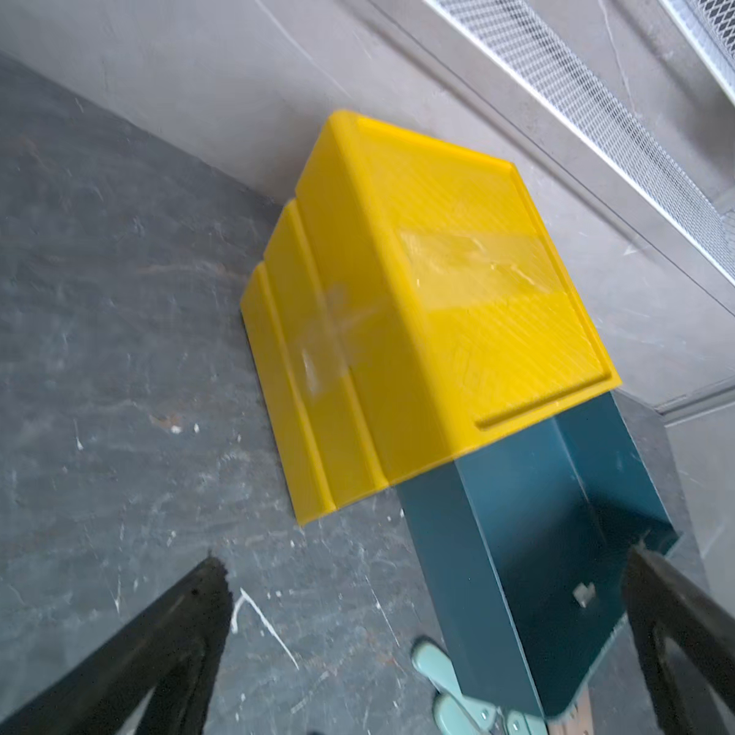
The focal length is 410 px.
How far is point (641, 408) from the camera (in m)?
0.819
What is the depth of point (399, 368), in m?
0.220
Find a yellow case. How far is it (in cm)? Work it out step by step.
Pixel: (421, 330)
Edges: (321, 133), (461, 455)
Size in pixels = sqrt((461 - 321)**2 + (455 - 133)**2) = 351 px
Actual size ~ 19.4 cm
Depth = focal length * actual size / size in pixels = 410 * 19.4 / 351 = 22.7 cm
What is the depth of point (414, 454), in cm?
21.8
